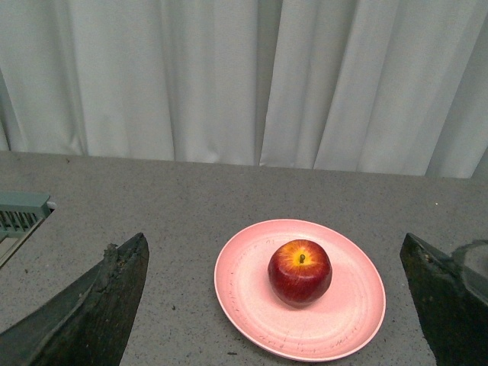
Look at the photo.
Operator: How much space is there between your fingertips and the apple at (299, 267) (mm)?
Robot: 282mm.
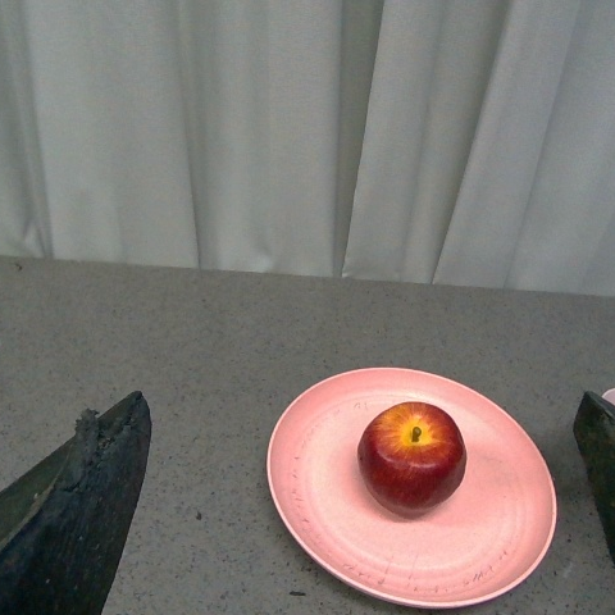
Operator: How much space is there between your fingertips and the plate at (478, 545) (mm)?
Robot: 337mm.
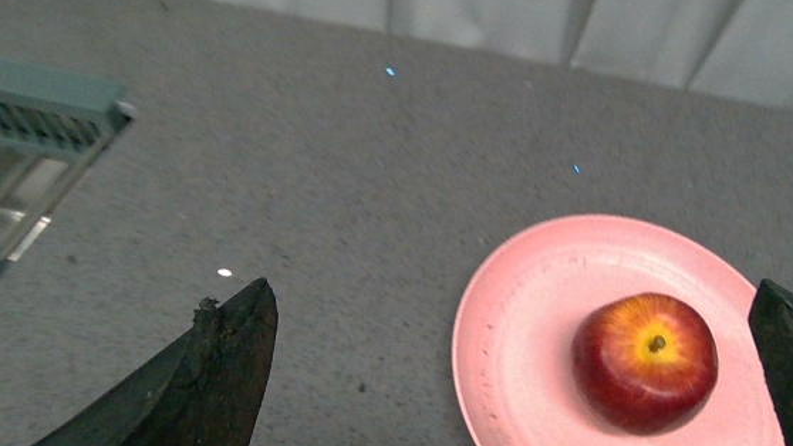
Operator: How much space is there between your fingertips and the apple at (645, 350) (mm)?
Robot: 232mm.
